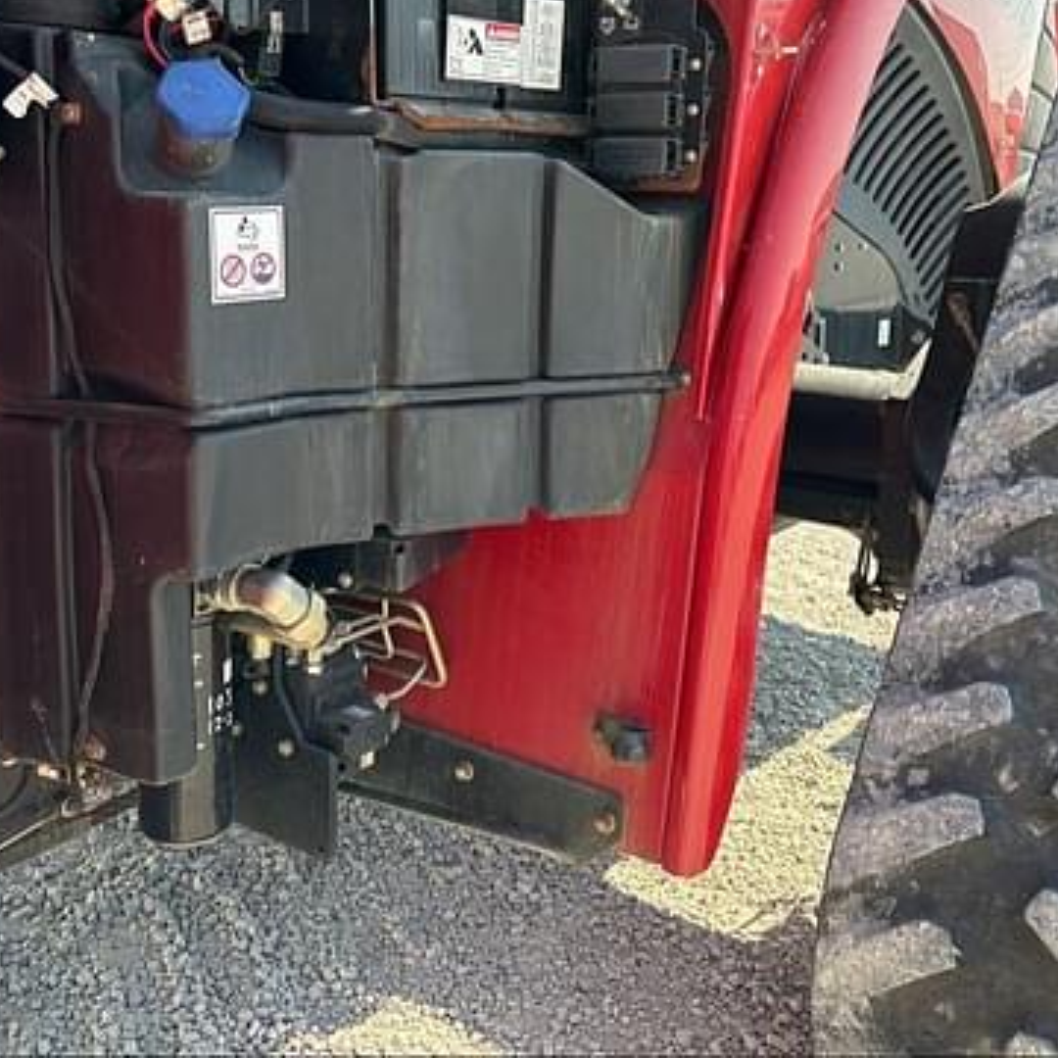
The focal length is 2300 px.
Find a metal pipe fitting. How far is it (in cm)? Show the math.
Pixel: (271, 606)
Endpoints: (213, 583), (327, 630)
Size in the image = sqrt((327 - 213)^2 + (630 - 583)^2) = 123 px
Physical size ≈ 11.8 cm
Depth = focal length * physical size / size in the image = 2300 * 11.8 / 123 = 220.7 cm
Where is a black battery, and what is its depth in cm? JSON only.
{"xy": [439, 27], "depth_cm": 221.4}
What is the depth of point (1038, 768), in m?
2.08
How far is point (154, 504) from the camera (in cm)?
202.7
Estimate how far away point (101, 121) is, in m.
2.01
